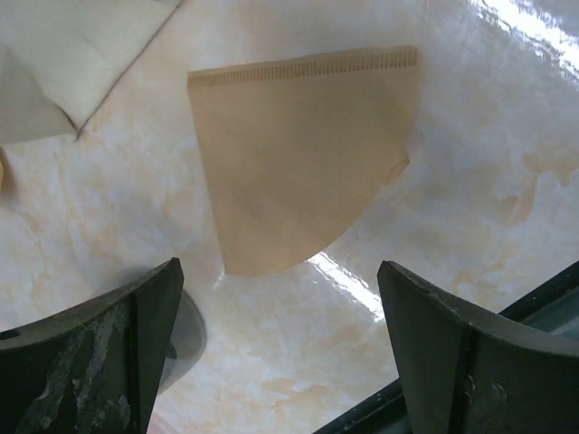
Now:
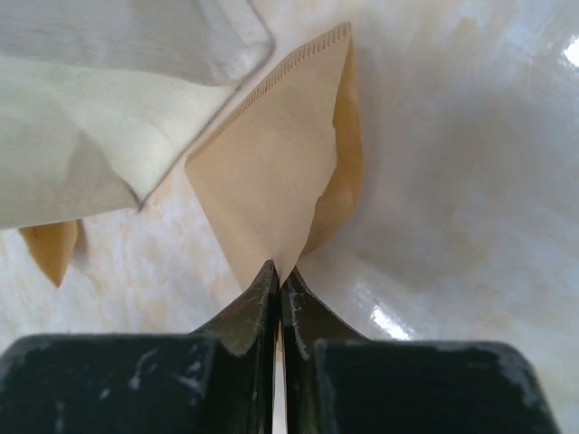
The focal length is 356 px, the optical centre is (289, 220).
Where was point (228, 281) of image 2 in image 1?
[180, 198]
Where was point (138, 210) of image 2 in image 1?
[77, 137]
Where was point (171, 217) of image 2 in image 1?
[114, 142]
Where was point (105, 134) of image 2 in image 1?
[35, 51]
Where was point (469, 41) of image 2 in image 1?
out of view
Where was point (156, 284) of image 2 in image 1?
[104, 211]
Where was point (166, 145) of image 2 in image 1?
[104, 65]
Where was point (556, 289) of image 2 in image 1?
[446, 170]
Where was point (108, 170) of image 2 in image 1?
[39, 93]
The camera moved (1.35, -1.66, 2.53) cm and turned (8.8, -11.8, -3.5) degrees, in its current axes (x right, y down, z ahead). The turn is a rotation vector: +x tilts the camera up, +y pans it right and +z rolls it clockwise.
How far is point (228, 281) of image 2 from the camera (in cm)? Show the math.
Same point in image 1: (180, 198)
Lens distortion: small
Without the rotation = (180, 198) rotated by (-8.8, 11.8, 3.5) degrees = (256, 249)
Shift in y = 249 − 281 = -32 px
Pixels from centre = 249 − 220 = 29 px
Depth = (focal length × move down − pixels from centre × move ahead) / shift = (356 × (-1.66) − 29 × 2.53) / (-32) = (-590.96 − 73.37) / (-32) = -664.33 / (-32) = 20.8 cm
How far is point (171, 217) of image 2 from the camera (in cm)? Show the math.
Same point in image 1: (114, 142)
Lens distortion: small
Without the rotation = (114, 142) rotated by (-8.8, 11.8, 3.5) degrees = (203, 194)
Shift in x = 203 − 171 = 32 px
Pixels from centre = 203 − 289 = -86 px
Depth = (focal length × move right − pixels from centre × move ahead) / shift = (356 × 1.35 − (-86) × 2.53) / 32 = (480.6 − (-217.58)) / 32 = 698.18 / 32 = 21.8 cm
